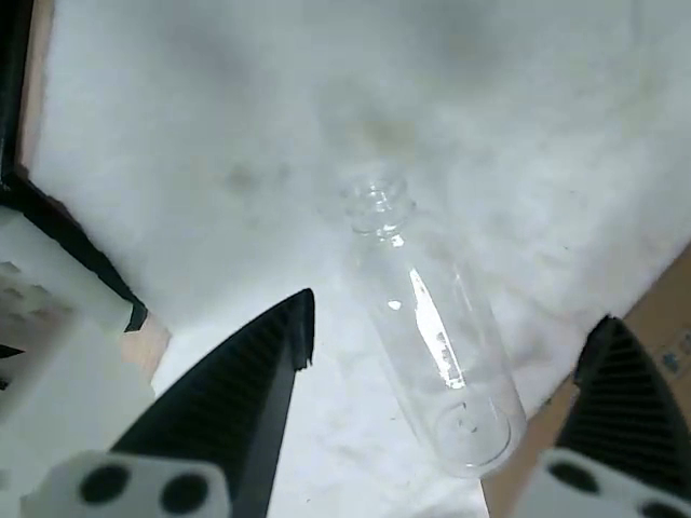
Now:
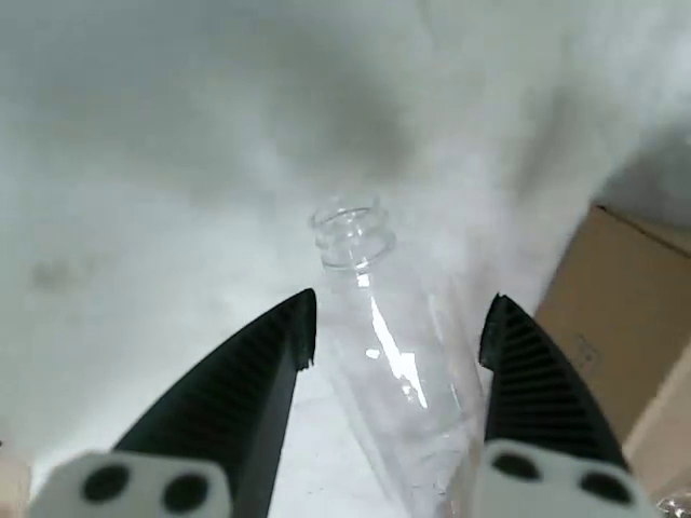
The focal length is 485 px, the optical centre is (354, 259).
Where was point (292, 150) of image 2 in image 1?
[481, 120]
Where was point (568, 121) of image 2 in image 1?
out of view
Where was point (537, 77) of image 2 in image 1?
out of view
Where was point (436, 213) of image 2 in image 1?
[585, 198]
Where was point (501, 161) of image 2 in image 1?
[655, 164]
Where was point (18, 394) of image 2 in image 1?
[200, 280]
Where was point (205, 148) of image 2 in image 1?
[411, 104]
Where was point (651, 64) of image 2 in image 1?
out of view
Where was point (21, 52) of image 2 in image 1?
out of view
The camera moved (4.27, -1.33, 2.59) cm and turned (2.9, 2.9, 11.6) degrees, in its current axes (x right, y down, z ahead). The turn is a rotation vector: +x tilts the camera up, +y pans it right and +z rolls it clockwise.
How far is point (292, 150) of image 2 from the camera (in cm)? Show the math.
Match in image 1: (481, 120)
Lens distortion: small
With the camera's turn undone = (481, 120) rotated by (-2.9, -2.9, -11.6) degrees = (426, 128)
Shift in x = 426 - 292 = 134 px
Pixels from centre = 426 - 354 = 72 px
Depth = (focal length * move right - pixels from centre * move ahead) / shift = (485 * 4.27 - 72 * 2.59) / 134 = (2070.95 - 186.48) / 134 = 1884.47 / 134 = 14.1 cm
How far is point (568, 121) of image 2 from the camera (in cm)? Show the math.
Match in image 1: out of view, so can't triangulate
Depth by eye ≈ 14.9 cm
